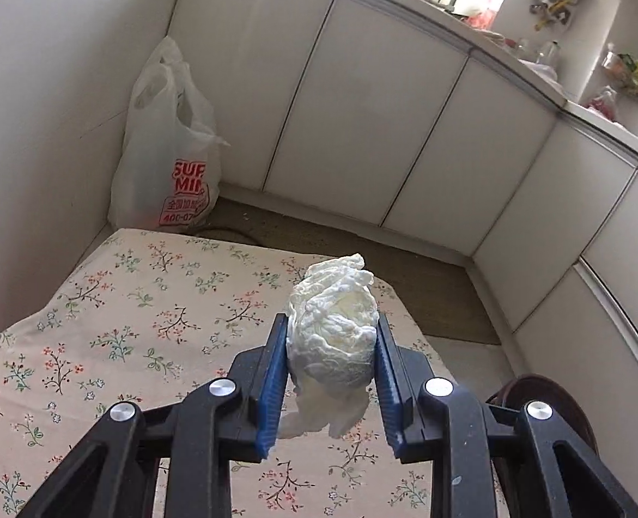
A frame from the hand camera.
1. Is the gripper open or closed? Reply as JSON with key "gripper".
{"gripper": "closed"}
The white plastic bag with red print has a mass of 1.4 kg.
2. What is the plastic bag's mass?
1.4 kg
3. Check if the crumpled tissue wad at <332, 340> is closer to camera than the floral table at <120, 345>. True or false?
True
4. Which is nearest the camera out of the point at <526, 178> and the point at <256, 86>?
The point at <256, 86> is closer.
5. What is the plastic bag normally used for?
Carrying shopping
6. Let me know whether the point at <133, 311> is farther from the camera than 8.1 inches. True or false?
True
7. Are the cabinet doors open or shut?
Shut
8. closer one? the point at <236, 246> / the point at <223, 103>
Pretty sure it's the point at <236, 246>.
